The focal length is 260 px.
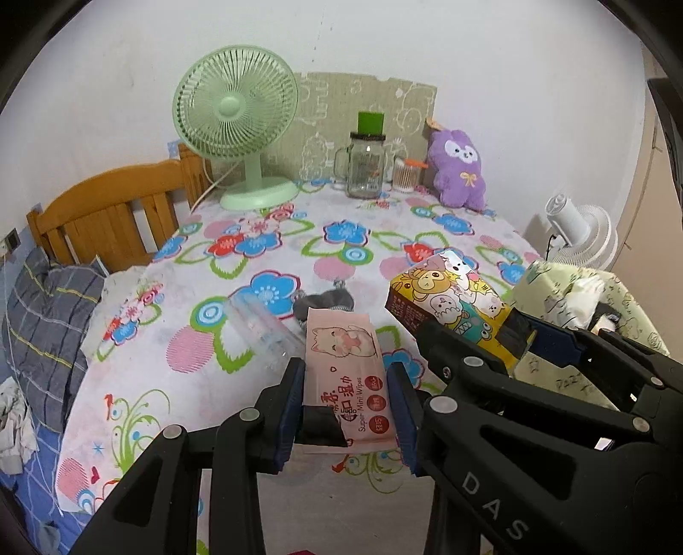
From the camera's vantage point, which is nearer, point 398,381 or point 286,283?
point 398,381

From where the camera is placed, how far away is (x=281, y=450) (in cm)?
6.9

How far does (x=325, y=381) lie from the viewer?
0.115m

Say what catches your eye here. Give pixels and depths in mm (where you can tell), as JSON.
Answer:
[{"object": "flowered bench", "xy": [265, 239], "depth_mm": 391}, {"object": "green fan", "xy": [237, 119], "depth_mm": 320}, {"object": "purple plush", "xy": [459, 170], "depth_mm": 503}, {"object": "clear plastic sleeve", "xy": [261, 324]}, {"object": "glass jar", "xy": [365, 166]}]

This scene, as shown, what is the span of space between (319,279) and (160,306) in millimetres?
208

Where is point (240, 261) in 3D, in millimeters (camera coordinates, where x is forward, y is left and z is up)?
(346, 145, 52)

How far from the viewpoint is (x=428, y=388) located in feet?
0.705

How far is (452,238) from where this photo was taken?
1.392 ft

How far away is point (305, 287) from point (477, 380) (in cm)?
25.8

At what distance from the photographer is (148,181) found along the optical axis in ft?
1.673

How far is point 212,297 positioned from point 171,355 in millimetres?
90

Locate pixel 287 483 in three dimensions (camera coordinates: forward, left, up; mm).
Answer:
(152, 41, -132)

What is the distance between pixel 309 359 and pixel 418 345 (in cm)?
5.3

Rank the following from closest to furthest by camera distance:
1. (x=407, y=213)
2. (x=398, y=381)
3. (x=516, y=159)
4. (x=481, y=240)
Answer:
(x=398, y=381) → (x=481, y=240) → (x=407, y=213) → (x=516, y=159)

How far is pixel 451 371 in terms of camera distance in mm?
87

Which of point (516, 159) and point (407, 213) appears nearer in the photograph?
point (407, 213)

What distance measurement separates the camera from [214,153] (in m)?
0.365

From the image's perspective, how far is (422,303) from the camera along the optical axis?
4.72 inches
